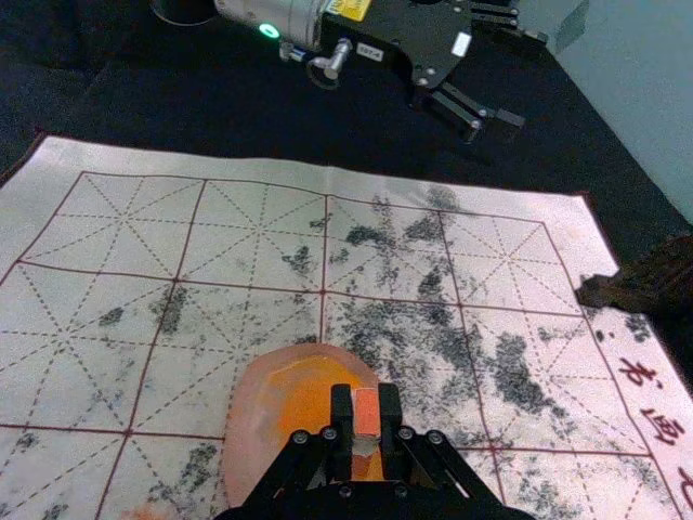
Need depth of the orange-ended block at 366,413 from the camera.
A: 1.5 inches
B: 11.9 inches
C: 3.0 inches
D: 5.9 inches
D
Please tell me the depth of the spot at pixel 314,274 as seen from the camera.
A: 2.8 inches
B: 12.0 inches
C: 4.5 inches
D: 7.4 inches
B
I want to know how far the spot at pixel 562,37 is from the camera.
A: 25.3 inches
B: 11.8 inches
A
Assess if the spot at pixel 557,154 is at a larger distance from the camera than the spot at pixel 387,372.
A: No
B: Yes
B
